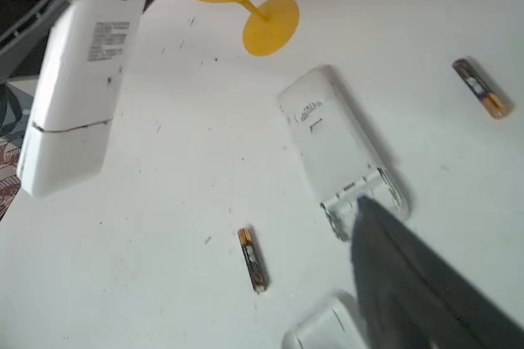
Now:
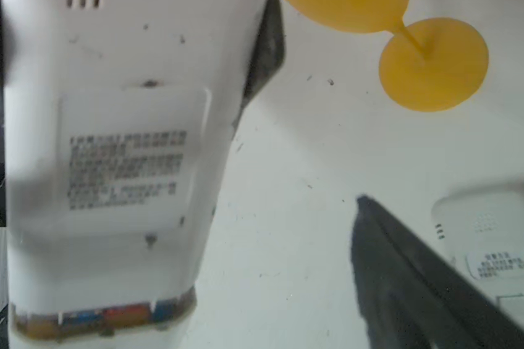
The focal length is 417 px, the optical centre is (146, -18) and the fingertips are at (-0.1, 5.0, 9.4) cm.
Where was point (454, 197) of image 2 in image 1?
[287, 89]
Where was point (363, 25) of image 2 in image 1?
out of view
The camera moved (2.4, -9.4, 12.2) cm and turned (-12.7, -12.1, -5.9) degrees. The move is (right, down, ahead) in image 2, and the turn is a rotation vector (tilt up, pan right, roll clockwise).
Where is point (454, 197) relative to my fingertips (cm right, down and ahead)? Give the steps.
In image 1: (287, 89)
Lens distortion: small
Corrected for the turn = (287, 89) rotated by (12.7, 12.1, 5.9) degrees = (379, 19)
Disparity in y = 19 - 197 = -178 px
Pixels from centre = 19 - (-18) = 37 px
Depth = (focal length * move down - pixels from centre * move ahead) / disparity = (417 * (-9.4) - 37 * 12.2) / (-178) = (-3919.8 - 451.4) / (-178) = -4371.2 / (-178) = 24.6 cm
Right of the camera ≈ 18.2 cm
Down from the camera ≈ 11.9 cm
Offset = (right, down, depth) - fingertips = (18.2, 11.9, 24.6) - (-0.1, 5.0, 9.4) = (18.3, 6.9, 15.2) cm
Would closing now pinch that exact spot? no
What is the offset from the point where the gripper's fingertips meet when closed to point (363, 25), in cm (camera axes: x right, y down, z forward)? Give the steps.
In image 1: out of view, so can't triangulate
Depth by eye ≈ 26.5 cm
Right of the camera ≈ 13.8 cm
Down from the camera ≈ 2.5 cm
Offset = (right, down, depth) - fingertips = (13.8, 2.5, 26.5) - (-0.1, 5.0, 9.4) = (13.9, -2.5, 17.1) cm
Would closing now pinch that exact spot? no
